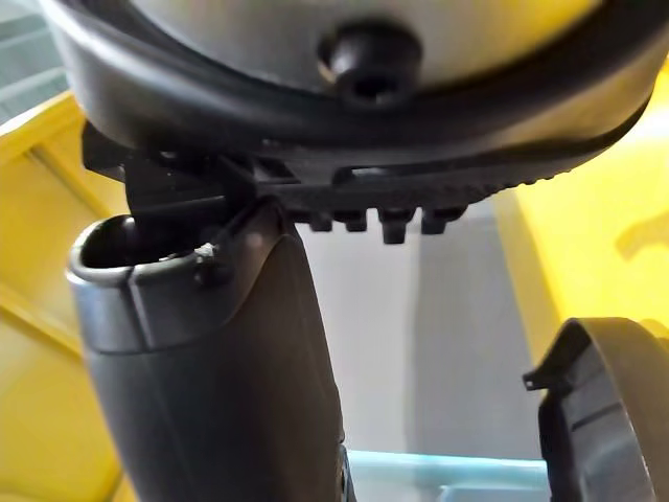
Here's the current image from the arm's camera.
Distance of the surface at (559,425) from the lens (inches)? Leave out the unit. 7.7
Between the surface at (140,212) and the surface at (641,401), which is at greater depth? surface at (641,401)
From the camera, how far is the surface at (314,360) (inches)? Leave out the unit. 3.1
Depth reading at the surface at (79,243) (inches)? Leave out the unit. 2.6
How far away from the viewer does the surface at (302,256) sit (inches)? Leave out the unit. 3.2
